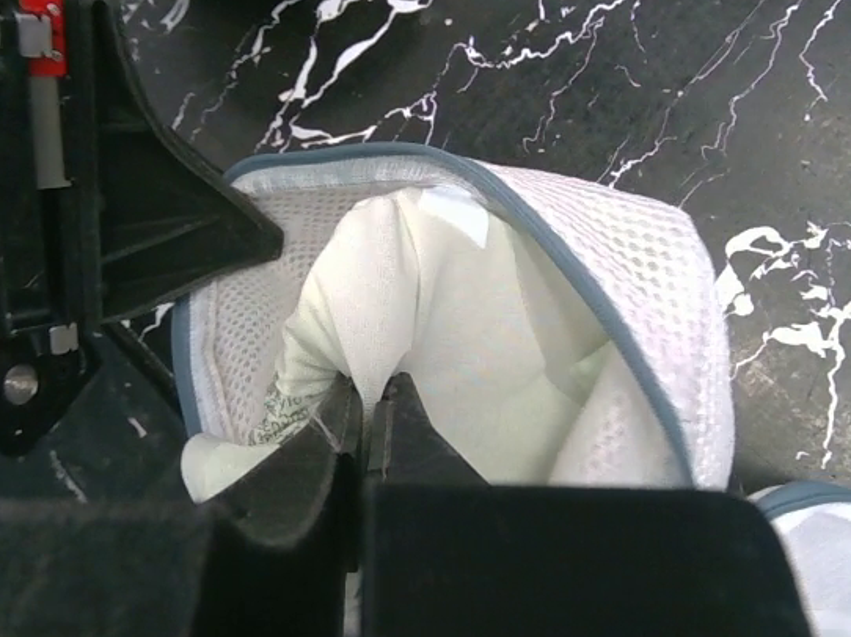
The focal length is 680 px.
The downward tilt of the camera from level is 74 degrees.
